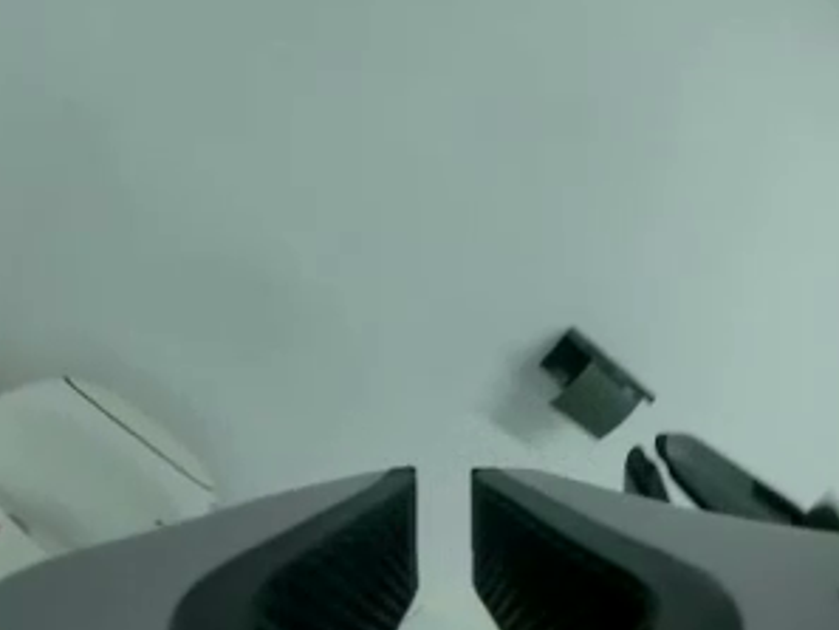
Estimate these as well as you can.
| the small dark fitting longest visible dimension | 7.5in |
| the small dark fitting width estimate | 4.8in |
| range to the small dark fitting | 27.6in |
